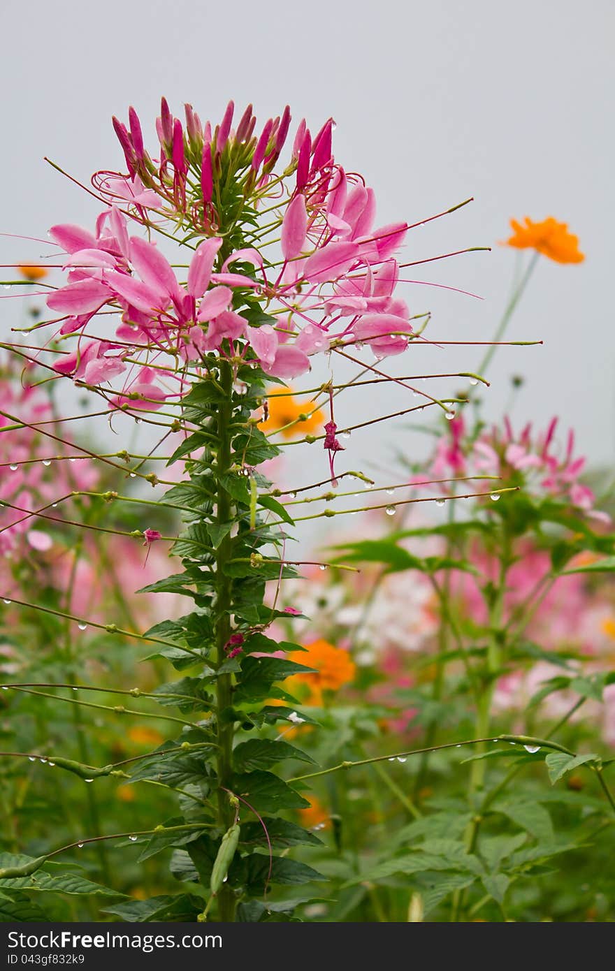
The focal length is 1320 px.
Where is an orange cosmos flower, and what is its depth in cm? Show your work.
Pixel: (547, 240)
Endpoints: (510, 224), (584, 254)
Span in pixels = √((584 - 510)² + (254 - 224)²) = 80 px
True span ≈ 5.7 cm
Depth = focal length · true span / span in pixels = 1320 · 5.7 / 80 = 94.0 cm
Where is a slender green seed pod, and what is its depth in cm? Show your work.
Pixel: (224, 858)
Endpoints: (212, 893), (236, 823)
Span in pixels = √((236 - 212)² + (893 - 823)²) = 74 px
True span ≈ 3.0 cm
Depth = focal length · true span / span in pixels = 1320 · 3.0 / 74 = 53.5 cm
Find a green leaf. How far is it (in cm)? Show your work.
Pixel: (159, 909)
Endpoints: (105, 911), (203, 905)
Span in pixels = √((203 - 105)² + (911 - 905)²) = 98 px
True span ≈ 4.3 cm
Depth = focal length · true span / span in pixels = 1320 · 4.3 / 98 = 57.9 cm
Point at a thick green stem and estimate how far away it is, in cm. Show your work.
Pixel: (223, 634)
Endpoints: (223, 362), (228, 921)
Span in pixels = √((228 - 223)² + (921 - 362)²) = 559 px
True span ≈ 25.1 cm
Depth = focal length · true span / span in pixels = 1320 · 25.1 / 559 = 59.3 cm
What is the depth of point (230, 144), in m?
0.598
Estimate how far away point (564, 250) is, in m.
0.951
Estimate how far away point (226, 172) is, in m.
0.599
